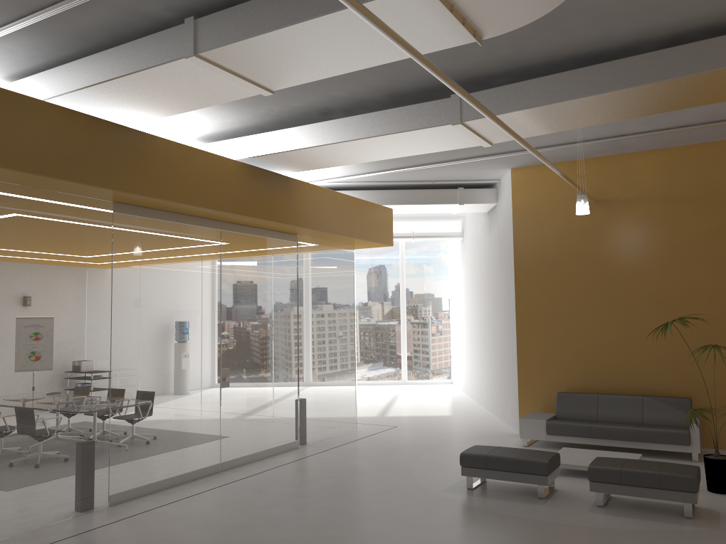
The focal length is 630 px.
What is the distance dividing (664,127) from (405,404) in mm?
8240

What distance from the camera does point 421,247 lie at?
1891 cm

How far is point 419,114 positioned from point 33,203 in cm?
405

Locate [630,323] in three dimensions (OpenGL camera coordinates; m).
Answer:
(4.14, -0.81, -9.78)

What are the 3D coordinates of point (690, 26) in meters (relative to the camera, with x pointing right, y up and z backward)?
(2.90, 2.18, -5.61)

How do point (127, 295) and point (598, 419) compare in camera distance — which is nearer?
point (127, 295)

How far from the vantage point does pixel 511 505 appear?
6527mm

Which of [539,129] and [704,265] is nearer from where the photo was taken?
[539,129]

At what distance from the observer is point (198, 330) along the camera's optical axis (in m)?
7.99

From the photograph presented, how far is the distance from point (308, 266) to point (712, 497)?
6243 millimetres

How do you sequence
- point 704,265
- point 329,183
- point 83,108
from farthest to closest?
point 329,183, point 704,265, point 83,108

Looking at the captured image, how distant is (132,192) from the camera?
21.5ft

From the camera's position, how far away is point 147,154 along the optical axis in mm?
6773

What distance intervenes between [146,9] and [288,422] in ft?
20.4

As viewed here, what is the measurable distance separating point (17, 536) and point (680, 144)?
9759 mm

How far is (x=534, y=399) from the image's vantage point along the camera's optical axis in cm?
1045

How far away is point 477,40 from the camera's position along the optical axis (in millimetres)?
4854

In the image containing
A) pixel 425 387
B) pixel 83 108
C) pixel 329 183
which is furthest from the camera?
pixel 425 387

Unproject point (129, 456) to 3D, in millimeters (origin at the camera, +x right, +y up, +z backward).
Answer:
(-2586, -2047, -6979)

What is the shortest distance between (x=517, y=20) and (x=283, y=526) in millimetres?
4847

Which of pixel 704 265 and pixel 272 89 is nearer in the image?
pixel 272 89

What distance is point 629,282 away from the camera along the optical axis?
9823mm

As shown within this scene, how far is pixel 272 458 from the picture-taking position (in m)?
8.95
